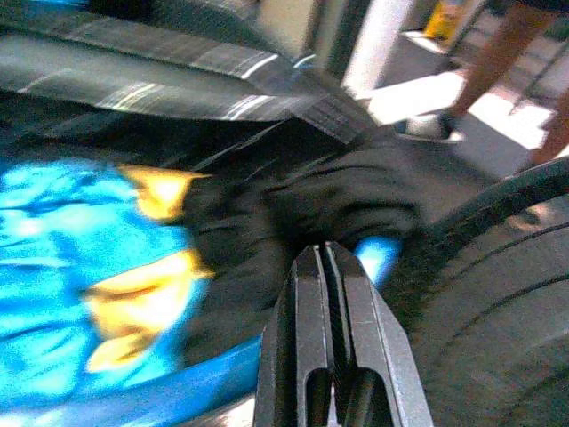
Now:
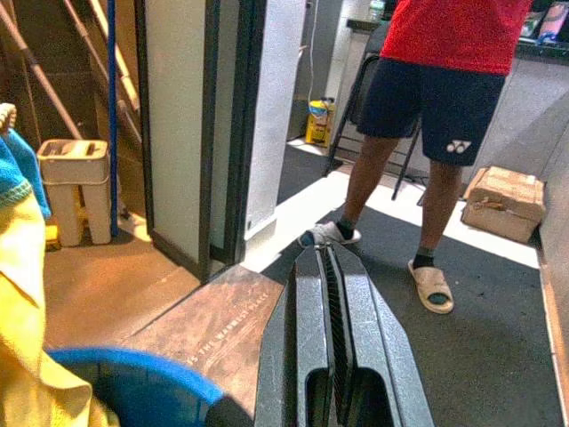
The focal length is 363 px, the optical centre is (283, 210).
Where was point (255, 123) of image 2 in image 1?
out of view
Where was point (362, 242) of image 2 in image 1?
[459, 145]
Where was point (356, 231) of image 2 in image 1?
[456, 133]
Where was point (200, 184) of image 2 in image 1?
[309, 23]
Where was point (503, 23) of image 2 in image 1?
out of view
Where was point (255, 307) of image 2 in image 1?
hidden
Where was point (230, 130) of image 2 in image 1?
out of view
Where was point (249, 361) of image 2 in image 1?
hidden
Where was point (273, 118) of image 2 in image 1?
out of view
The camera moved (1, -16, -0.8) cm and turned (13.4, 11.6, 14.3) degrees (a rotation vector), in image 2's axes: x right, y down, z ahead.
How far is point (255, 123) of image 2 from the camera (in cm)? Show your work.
Match in image 1: out of view, so can't triangulate
Depth ≈ 104.7 cm
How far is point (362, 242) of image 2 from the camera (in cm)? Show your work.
Match in image 1: (459, 145)
Lens distortion: small
With the camera's turn undone = (459, 145) rotated by (-13.4, -11.6, -14.3) degrees = (364, 203)
Disparity in y = 203 − 242 = -39 px
Pixels from centre = 203 − 210 = -7 px
Depth = (focal length × move down − pixels from centre × move ahead) / disparity = (363 × (-16) − (-7) × (-0.8)) / (-39) = (-5808 − 5.6) / (-39) = -5813.6 / (-39) = 149.1 cm
